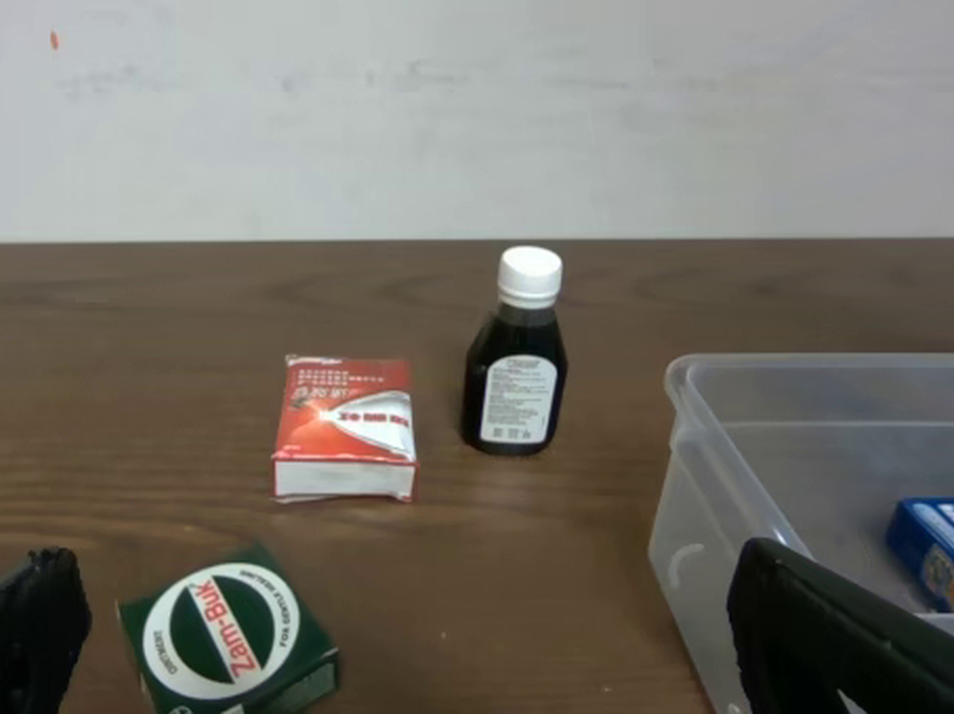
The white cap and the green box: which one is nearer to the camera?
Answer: green box
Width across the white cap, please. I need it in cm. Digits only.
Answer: 2.9
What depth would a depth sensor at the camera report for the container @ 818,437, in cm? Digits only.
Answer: 28.8
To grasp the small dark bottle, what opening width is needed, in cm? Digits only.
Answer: 4.6
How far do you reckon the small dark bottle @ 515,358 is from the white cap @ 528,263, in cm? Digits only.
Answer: 4.8
